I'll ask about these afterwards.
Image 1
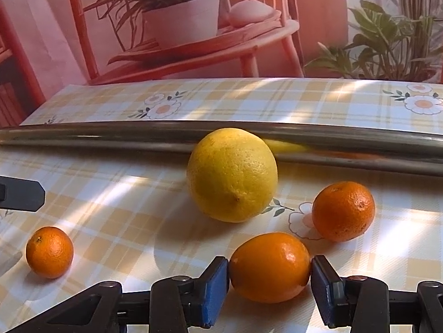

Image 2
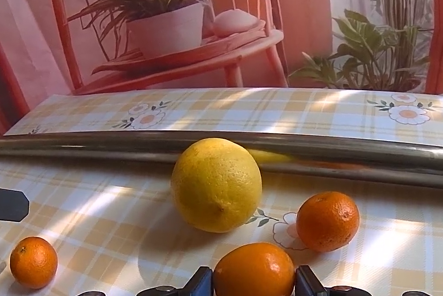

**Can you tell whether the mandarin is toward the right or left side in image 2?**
left

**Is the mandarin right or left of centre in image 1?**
left

